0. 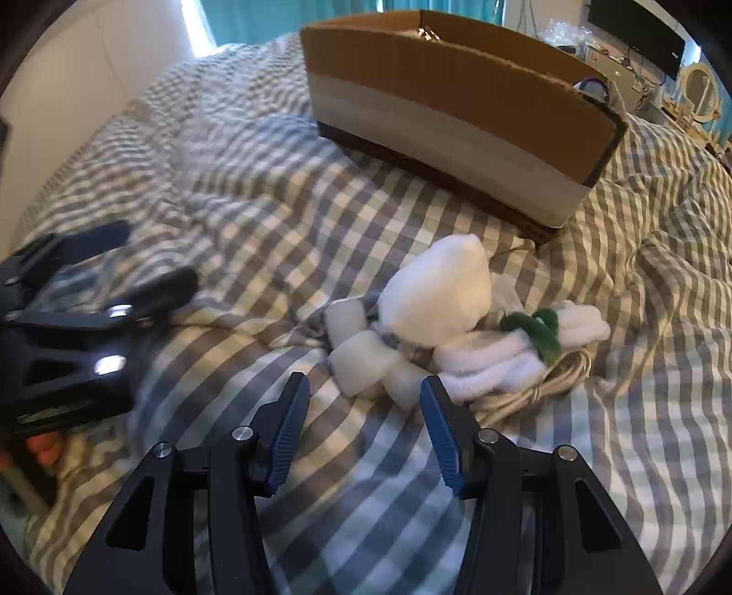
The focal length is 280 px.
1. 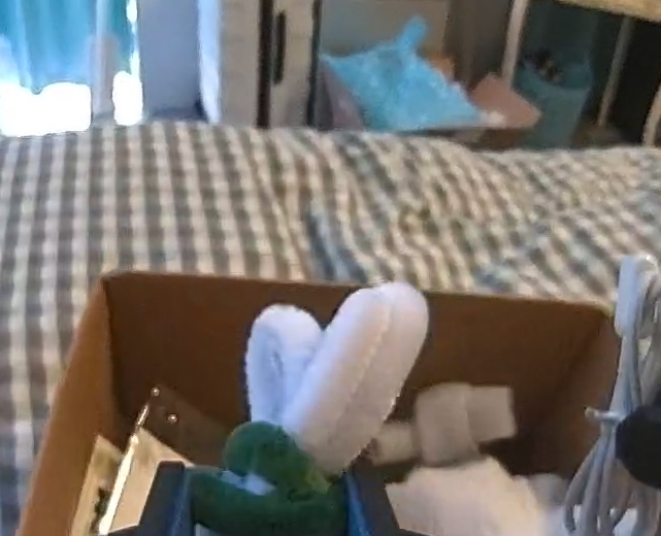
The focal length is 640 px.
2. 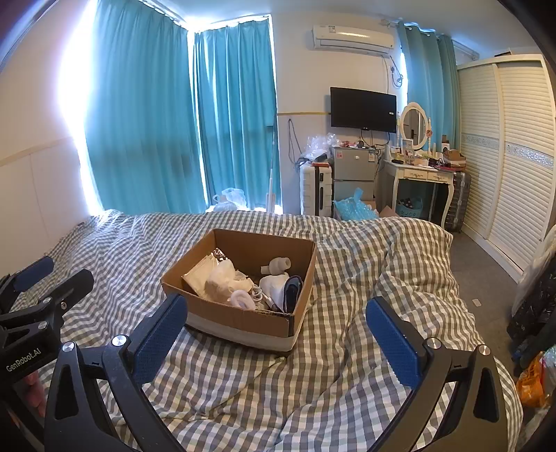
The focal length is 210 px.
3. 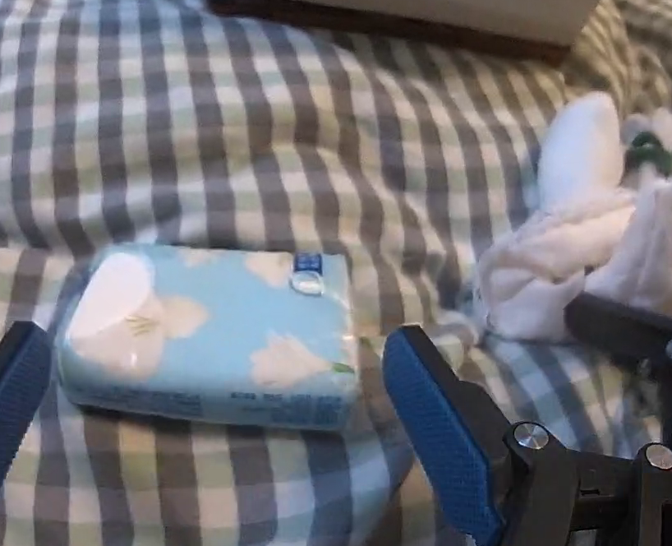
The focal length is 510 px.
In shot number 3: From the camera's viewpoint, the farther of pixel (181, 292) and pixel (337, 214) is pixel (337, 214).
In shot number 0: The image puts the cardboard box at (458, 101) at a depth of 0.12 metres.
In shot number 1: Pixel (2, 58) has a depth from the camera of 1.75 metres.
